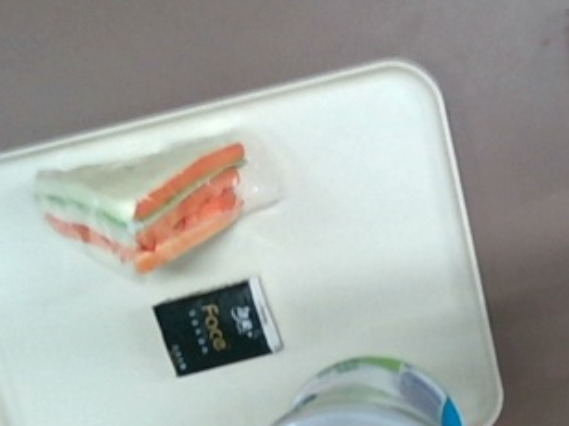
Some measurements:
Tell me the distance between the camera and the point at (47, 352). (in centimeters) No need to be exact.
56
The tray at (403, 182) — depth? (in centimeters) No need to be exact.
48
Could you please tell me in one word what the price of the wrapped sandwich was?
Unknown
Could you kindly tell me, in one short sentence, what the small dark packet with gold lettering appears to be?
It appears to be a small pack of tissues labelled "Face".
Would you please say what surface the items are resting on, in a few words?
A white tray
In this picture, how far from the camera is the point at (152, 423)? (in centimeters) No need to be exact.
55
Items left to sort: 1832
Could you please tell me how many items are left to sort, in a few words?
1832 items left
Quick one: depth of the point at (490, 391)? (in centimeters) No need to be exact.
48
